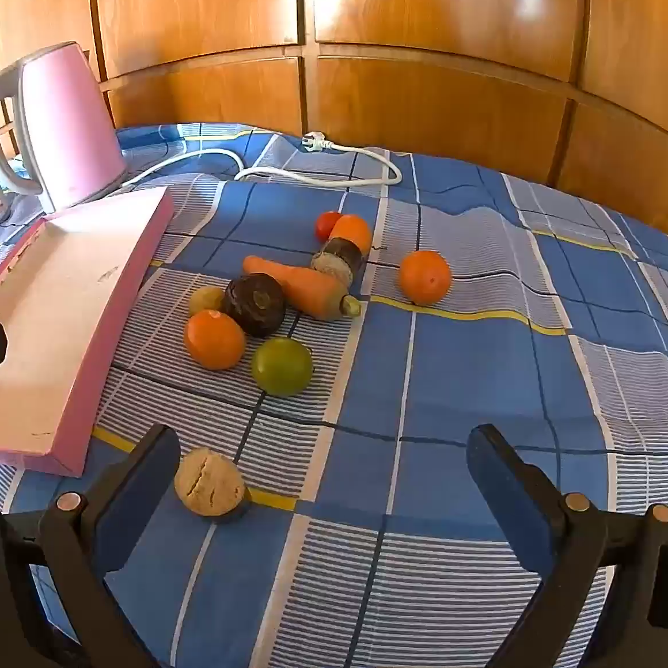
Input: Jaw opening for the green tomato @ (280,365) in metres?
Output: 0.032
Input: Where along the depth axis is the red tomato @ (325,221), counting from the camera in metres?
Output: 0.297
